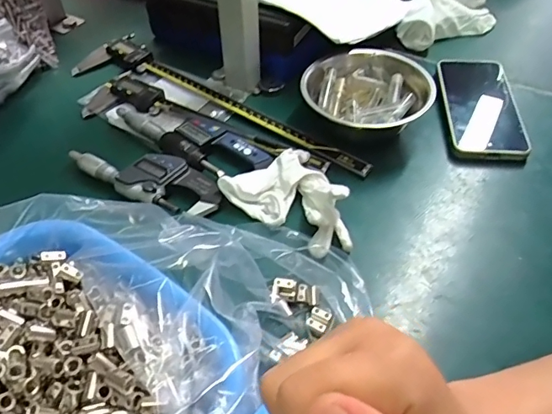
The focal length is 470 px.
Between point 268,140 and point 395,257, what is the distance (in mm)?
174

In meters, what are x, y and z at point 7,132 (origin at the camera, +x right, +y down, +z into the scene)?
(-0.299, -0.083, 0.520)

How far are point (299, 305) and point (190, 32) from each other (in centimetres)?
40.8

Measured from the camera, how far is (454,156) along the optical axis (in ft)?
1.532

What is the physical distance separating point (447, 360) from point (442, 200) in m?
0.152

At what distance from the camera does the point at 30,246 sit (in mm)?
318

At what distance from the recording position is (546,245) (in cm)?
39.7

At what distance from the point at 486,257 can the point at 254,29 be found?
0.321 metres

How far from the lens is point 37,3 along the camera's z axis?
22.84 inches

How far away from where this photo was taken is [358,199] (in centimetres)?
42.3

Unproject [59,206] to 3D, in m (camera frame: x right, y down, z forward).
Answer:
(-0.144, 0.000, 0.312)

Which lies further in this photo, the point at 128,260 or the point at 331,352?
the point at 128,260

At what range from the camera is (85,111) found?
52.2 centimetres

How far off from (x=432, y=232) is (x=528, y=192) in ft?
0.384

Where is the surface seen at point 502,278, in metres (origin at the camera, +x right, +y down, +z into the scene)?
(0.181, 0.057, 0.374)

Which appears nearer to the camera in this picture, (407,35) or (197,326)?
(197,326)

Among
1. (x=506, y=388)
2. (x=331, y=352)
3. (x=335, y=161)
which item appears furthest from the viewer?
(x=335, y=161)

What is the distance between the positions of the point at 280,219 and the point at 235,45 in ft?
0.700

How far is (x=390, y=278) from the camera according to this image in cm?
36.8

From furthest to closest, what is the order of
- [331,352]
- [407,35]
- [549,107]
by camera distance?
[407,35], [549,107], [331,352]

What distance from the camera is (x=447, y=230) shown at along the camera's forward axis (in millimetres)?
401

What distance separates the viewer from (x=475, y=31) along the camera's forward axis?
0.649 meters

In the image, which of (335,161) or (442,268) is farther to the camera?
(335,161)
